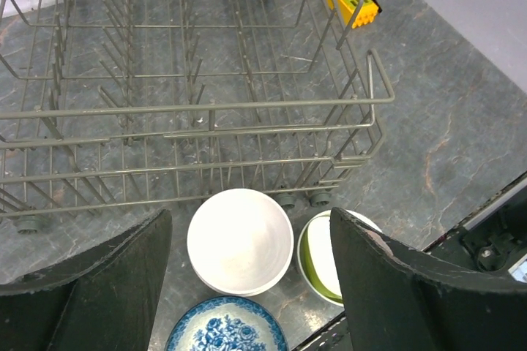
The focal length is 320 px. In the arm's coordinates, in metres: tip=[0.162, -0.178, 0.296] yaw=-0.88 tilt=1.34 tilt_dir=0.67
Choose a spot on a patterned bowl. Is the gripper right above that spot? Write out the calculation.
Patterned bowl: at (228, 325)
Going straight down, the gripper lands at: (231, 278)
Offset right in the image ≈ -0.001 m
Offset up in the image ≈ -0.045 m
Image right, in the arm's axes = (cos(yaw), sin(yaw)) = (cos(-0.88), sin(-0.88)) = (0.637, -0.771)
Image up, in the arm's axes = (-sin(yaw), cos(yaw)) = (0.771, 0.637)
Move = offset right × image right + offset up × image up = -0.001 × (0.637, -0.771) + (-0.045) × (0.771, 0.637) = (-0.035, -0.028) m
Goal = tip + move = (0.162, -0.178) + (-0.035, -0.028) = (0.127, -0.206) m
Length of the move = √((-0.035)² + (-0.028)²) = 0.045 m
Lined up (within 0.02 m)? 0.045 ≥ 0.02, so no
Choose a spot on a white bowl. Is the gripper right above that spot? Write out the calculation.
White bowl: at (241, 237)
Going straight down, the gripper lands at: (231, 278)
Offset right in the image ≈ 0.011 m
Offset up in the image ≈ 0.049 m
Image right, in the arm's axes = (cos(yaw), sin(yaw)) = (cos(-0.88), sin(-0.88)) = (0.637, -0.771)
Image up, in the arm's axes = (-sin(yaw), cos(yaw)) = (0.771, 0.637)
Move = offset right × image right + offset up × image up = 0.011 × (0.637, -0.771) + 0.049 × (0.771, 0.637) = (0.045, 0.023) m
Goal = tip + move = (0.162, -0.178) + (0.045, 0.023) = (0.207, -0.155) m
Length of the move = √(0.045² + 0.023²) = 0.051 m
Lined up (within 0.02 m)? 0.051 ≥ 0.02, so no
